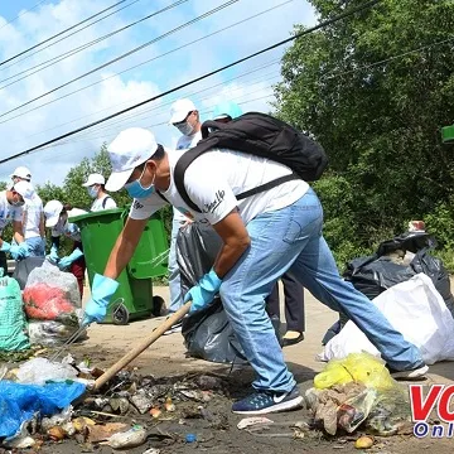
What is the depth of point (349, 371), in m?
3.764
